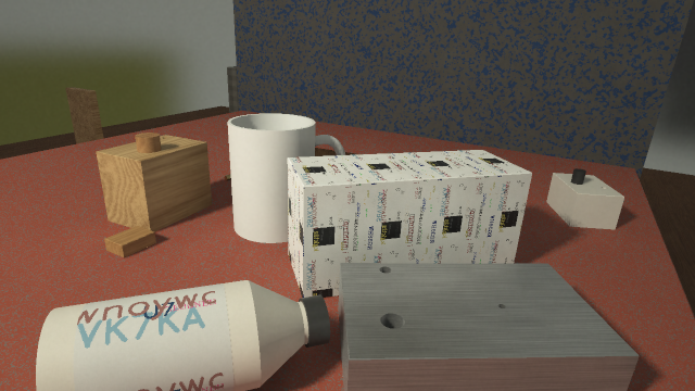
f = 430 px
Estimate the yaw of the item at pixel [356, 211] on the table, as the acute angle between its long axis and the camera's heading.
approximately 73°
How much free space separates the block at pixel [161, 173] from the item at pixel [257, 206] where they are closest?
approximately 0.054 m
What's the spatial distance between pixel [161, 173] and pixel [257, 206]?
approximately 0.110 m
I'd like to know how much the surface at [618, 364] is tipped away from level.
approximately 90°
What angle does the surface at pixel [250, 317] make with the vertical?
approximately 53°
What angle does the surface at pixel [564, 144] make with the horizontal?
approximately 90°
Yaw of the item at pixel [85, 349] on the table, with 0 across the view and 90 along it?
approximately 19°
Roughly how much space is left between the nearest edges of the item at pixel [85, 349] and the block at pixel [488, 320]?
approximately 0.009 m
